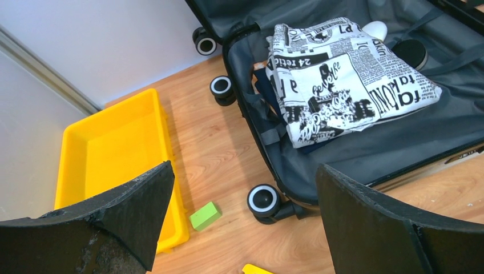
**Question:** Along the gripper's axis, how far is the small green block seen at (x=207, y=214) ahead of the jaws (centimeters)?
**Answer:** 8.7 centimeters

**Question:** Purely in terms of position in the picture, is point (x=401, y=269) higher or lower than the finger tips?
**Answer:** lower

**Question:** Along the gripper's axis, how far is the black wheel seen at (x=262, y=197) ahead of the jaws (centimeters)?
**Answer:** 9.6 centimeters

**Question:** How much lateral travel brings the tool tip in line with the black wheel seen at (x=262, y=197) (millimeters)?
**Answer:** right 27 millimeters

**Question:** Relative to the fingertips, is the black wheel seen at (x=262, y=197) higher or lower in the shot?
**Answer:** lower

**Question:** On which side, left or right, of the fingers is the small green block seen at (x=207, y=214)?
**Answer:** left

